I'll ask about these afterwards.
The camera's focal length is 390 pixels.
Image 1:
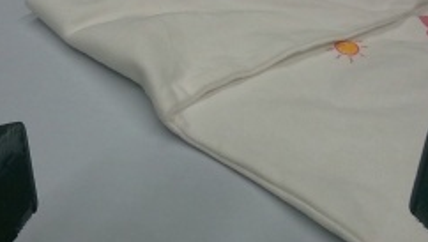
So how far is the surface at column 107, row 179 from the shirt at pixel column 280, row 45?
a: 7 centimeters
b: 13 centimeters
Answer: b
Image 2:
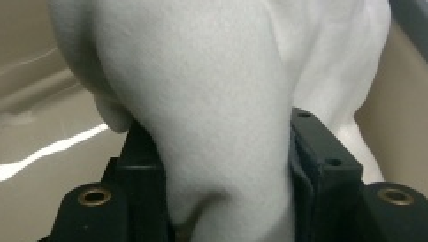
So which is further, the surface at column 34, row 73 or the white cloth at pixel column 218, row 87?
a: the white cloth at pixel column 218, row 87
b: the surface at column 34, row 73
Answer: b
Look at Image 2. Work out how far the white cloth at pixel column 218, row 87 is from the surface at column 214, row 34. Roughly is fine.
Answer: 1 centimeter
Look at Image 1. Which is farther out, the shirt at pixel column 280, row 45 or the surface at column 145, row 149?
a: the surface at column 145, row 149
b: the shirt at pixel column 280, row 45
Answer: b
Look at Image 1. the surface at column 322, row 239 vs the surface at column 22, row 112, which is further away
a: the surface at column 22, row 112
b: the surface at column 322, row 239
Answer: a
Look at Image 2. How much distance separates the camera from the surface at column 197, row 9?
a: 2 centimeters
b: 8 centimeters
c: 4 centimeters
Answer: b
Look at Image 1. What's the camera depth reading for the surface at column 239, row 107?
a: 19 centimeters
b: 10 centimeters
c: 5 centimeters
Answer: a
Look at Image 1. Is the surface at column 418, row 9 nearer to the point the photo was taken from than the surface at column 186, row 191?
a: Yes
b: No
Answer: b
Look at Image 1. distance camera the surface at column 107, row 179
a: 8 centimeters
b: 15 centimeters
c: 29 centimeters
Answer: b
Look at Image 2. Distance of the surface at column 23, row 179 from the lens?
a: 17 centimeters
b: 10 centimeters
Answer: a
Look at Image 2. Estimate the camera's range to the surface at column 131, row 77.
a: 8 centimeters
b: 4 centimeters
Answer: a
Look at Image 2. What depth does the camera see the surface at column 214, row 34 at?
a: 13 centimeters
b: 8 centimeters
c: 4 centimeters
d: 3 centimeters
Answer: b
